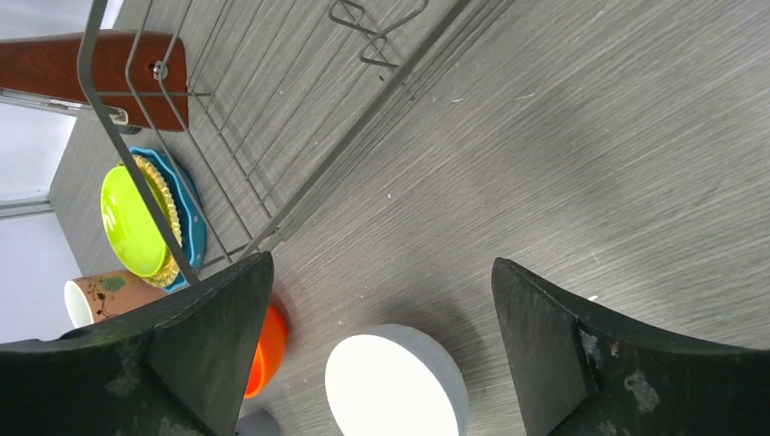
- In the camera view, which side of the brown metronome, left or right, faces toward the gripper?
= right
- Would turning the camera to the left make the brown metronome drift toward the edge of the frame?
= no
